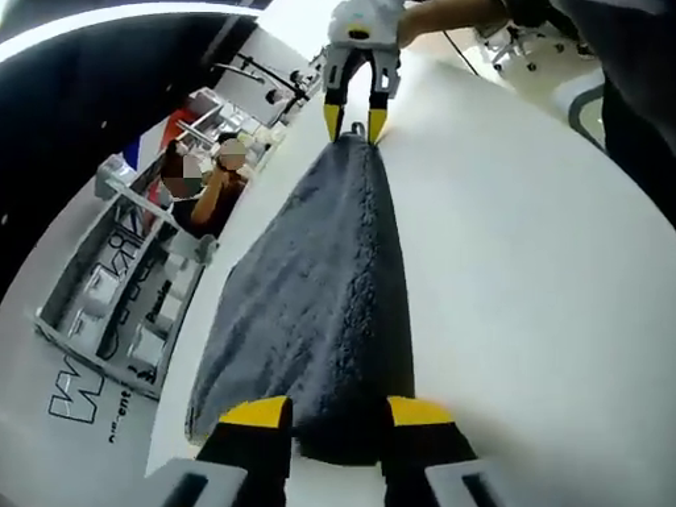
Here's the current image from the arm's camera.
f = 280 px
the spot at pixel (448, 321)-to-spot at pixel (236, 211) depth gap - 1154mm
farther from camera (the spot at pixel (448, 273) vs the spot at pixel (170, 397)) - the spot at pixel (170, 397)
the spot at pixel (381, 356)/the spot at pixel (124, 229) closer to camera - the spot at pixel (381, 356)
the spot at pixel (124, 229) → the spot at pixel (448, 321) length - 3740mm
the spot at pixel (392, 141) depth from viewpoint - 290mm
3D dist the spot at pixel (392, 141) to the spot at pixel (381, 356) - 241mm
